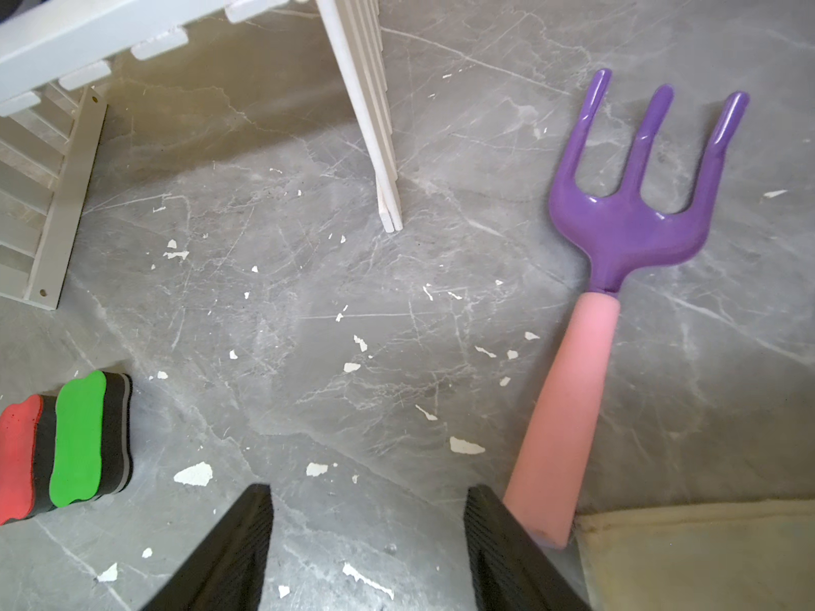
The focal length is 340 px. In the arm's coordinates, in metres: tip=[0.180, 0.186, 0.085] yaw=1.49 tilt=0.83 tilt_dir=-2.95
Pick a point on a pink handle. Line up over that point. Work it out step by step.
Pink handle: at (567, 423)
Going straight down, the gripper lands at: (410, 473)
Gap right in the picture ≈ 0.069 m
Gap up in the picture ≈ 0.023 m
Picture right, in the arm's axes = (cos(yaw), sin(yaw)) = (cos(1.49), sin(1.49)) = (0.081, 0.997)
Picture up, in the arm's axes = (-sin(yaw), cos(yaw)) = (-0.997, 0.081)
Move = gap right × picture right + gap up × picture up = 0.069 × (0.081, 0.997) + 0.023 × (-0.997, 0.081) = (-0.017, 0.071) m
Target = tip + move = (0.180, 0.186) + (-0.017, 0.071) = (0.163, 0.257) m
Length of the move = √((-0.017)² + 0.071²) = 0.073 m
Lined up already (within 0.02 m)? 0.073 ≥ 0.02, so no
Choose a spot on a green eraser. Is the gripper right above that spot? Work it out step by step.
Green eraser: at (76, 439)
Going straight down, the gripper lands at: (410, 473)
Gap right in the picture ≈ -0.202 m
Gap up in the picture ≈ 0.013 m
Picture right, in the arm's axes = (cos(yaw), sin(yaw)) = (cos(1.49), sin(1.49)) = (0.081, 0.997)
Picture up, in the arm's axes = (-sin(yaw), cos(yaw)) = (-0.997, 0.081)
Move = gap right × picture right + gap up × picture up = -0.202 × (0.081, 0.997) + 0.013 × (-0.997, 0.081) = (-0.029, -0.200) m
Target = tip + move = (0.180, 0.186) + (-0.029, -0.200) = (0.151, -0.014) m
Length of the move = √((-0.029)² + (-0.200)²) = 0.202 m
Lined up (within 0.02 m)? 0.202 ≥ 0.02, so no
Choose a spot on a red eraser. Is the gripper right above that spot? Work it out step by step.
Red eraser: at (16, 461)
Going straight down, the gripper lands at: (410, 473)
Gap right in the picture ≈ -0.247 m
Gap up in the picture ≈ 0.000 m
Picture right, in the arm's axes = (cos(yaw), sin(yaw)) = (cos(1.49), sin(1.49)) = (0.081, 0.997)
Picture up, in the arm's axes = (-sin(yaw), cos(yaw)) = (-0.997, 0.081)
Move = gap right × picture right + gap up × picture up = -0.247 × (0.081, 0.997) + 0.000 × (-0.997, 0.081) = (-0.020, -0.246) m
Target = tip + move = (0.180, 0.186) + (-0.020, -0.246) = (0.160, -0.060) m
Length of the move = √((-0.020)² + (-0.246)²) = 0.247 m
Lined up (within 0.02 m)? 0.247 ≥ 0.02, so no
